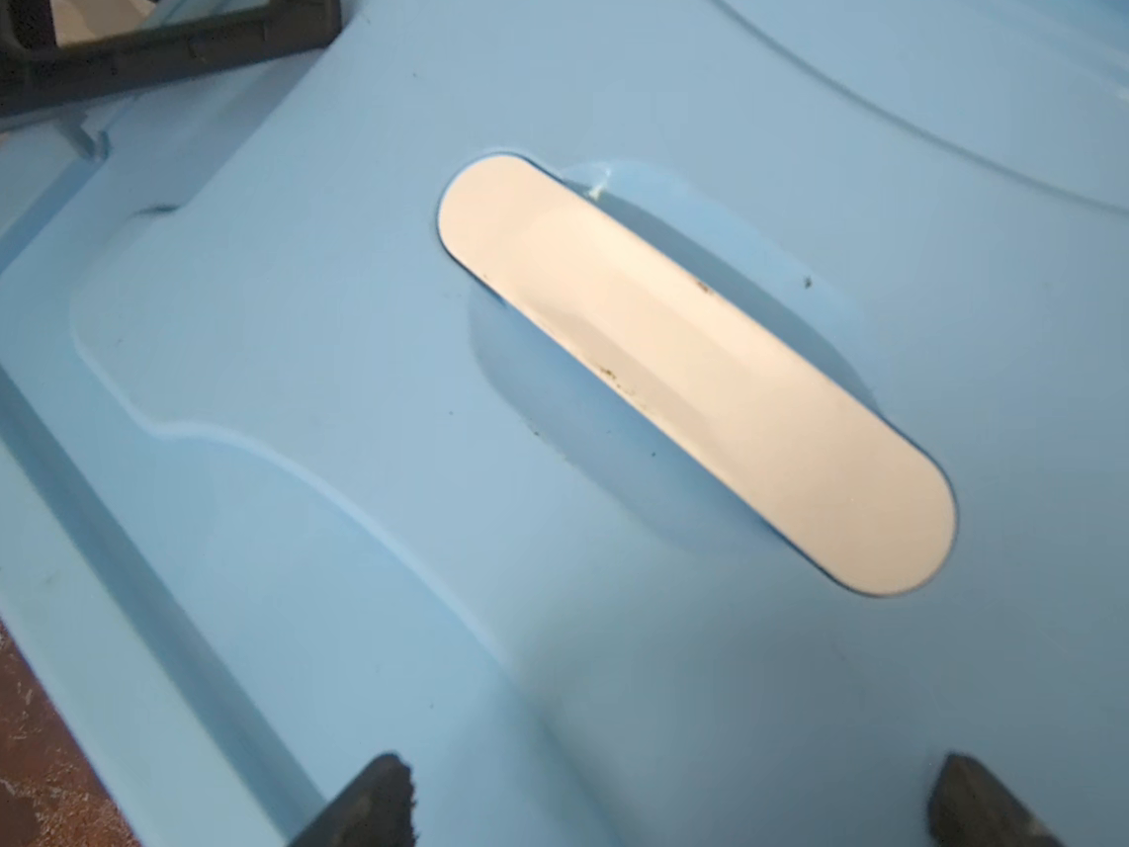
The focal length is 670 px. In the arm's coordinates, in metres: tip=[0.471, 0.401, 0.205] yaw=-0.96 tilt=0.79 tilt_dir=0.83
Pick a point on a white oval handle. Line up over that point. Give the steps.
White oval handle: pixel (694, 372)
Where the gripper would land: (668, 774)
Offset right in the picture ≈ 0.005 m
Offset up in the picture ≈ 0.060 m
Picture right, in the arm's axes = (cos(yaw), sin(yaw)) = (cos(-0.96), sin(-0.96)) = (0.574, -0.819)
Picture up, in the arm's axes = (-sin(yaw), cos(yaw)) = (0.819, 0.574)
Move = offset right × picture right + offset up × picture up = 0.005 × (0.574, -0.819) + 0.060 × (0.819, 0.574) = (0.052, 0.030) m
New position = tip + move = (0.471, 0.401) + (0.052, 0.030) = (0.523, 0.431) m
Distance to move = √(0.052² + 0.030²) = 0.060 m
Lined up before the move (within 0.02 m)? 0.060 ≥ 0.02, so no
